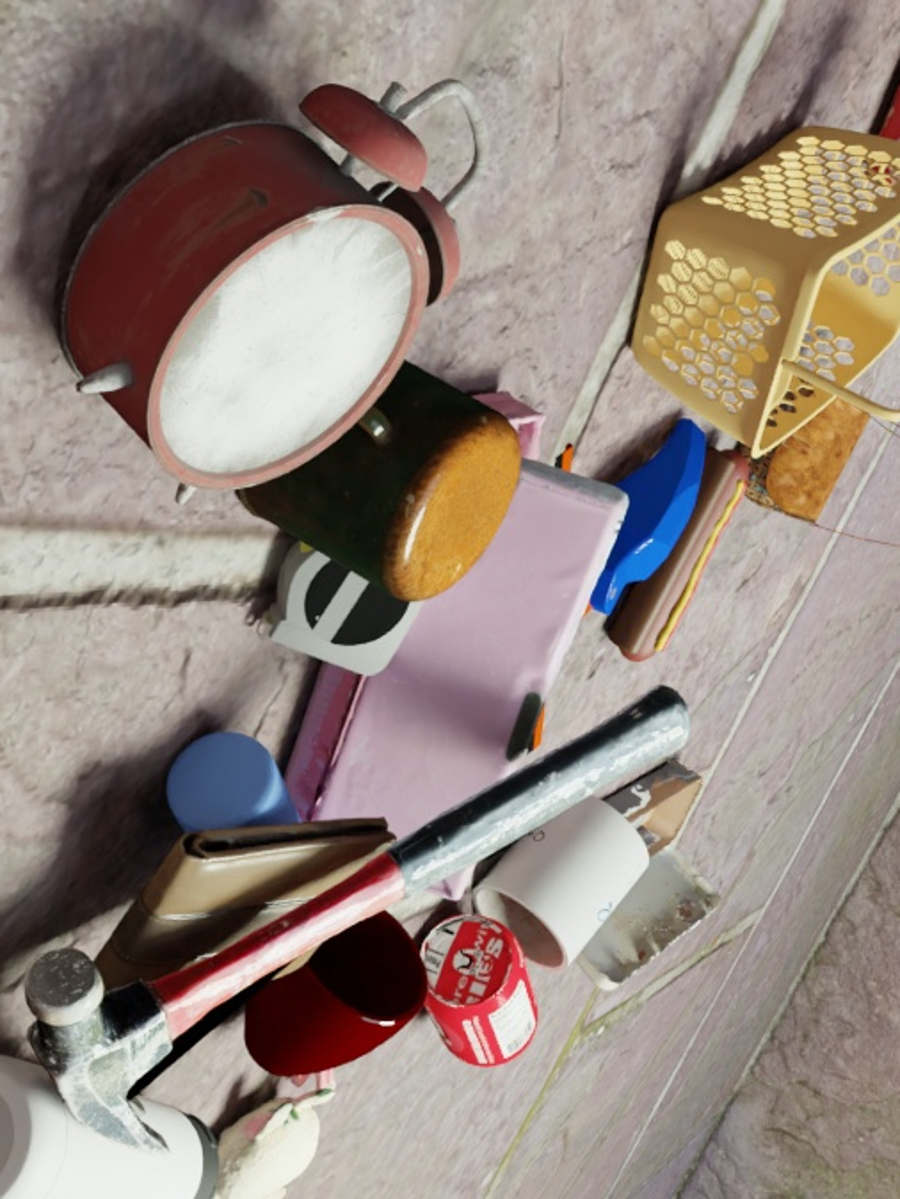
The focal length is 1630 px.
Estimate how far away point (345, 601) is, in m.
0.69
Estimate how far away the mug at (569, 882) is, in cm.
115.7
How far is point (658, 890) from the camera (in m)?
1.27
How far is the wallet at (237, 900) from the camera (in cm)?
70.5
